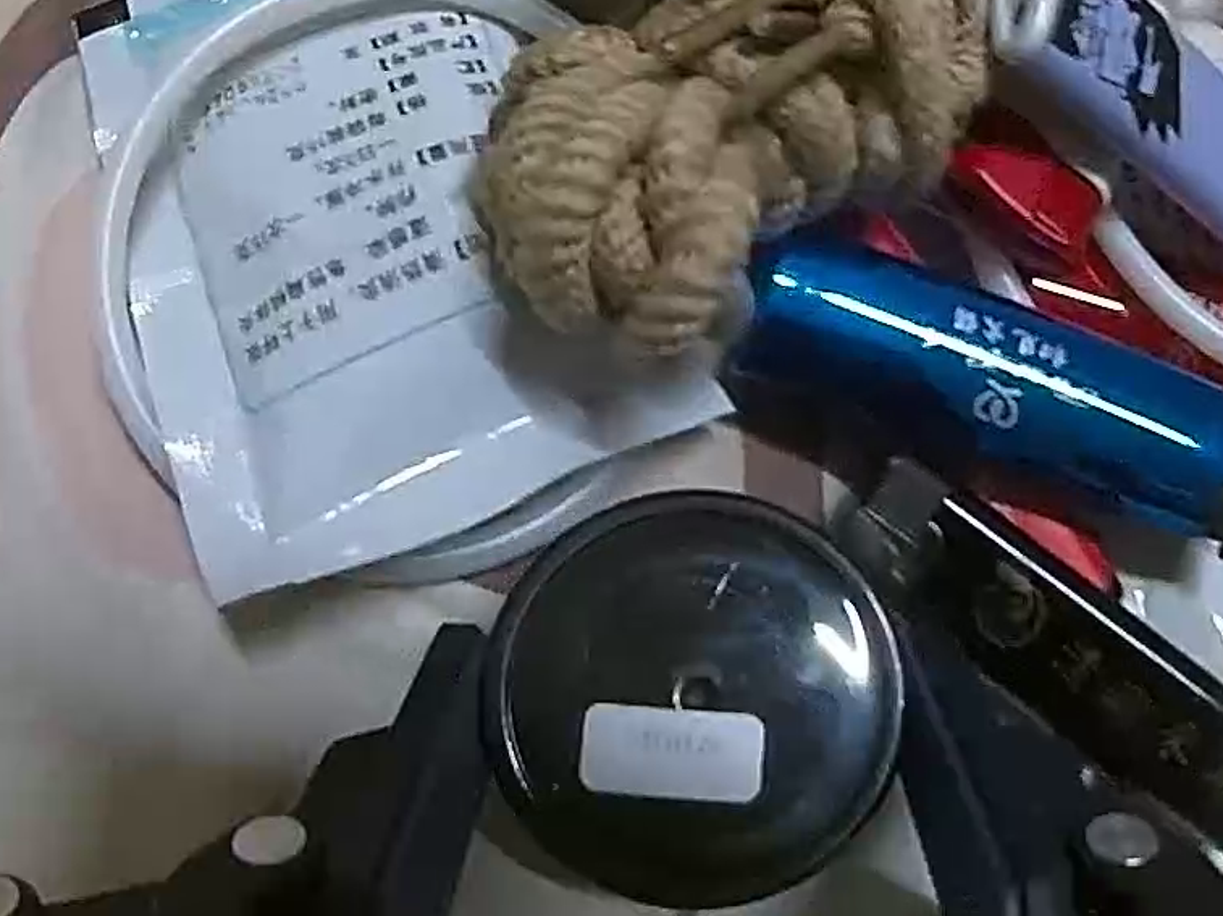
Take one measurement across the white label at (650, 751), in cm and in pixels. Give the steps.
Real size: about 2.0 cm
Opposite edges: (580, 747), (763, 760)
Size in the image = sqrt((763 - 580)^2 + (760 - 747)^2) = 183 px
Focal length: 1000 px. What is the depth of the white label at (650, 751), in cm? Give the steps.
Distance from the camera = focal length * real size / size in the image = 1000 * 2.0 / 183 = 10.9 cm
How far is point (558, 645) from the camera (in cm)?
10.9
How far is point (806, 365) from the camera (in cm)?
12.4
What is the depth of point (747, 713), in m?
0.105
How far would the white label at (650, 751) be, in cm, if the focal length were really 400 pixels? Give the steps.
Distance from the camera = focal length * real size / size in the image = 400 * 2.0 / 183 = 4.4 cm
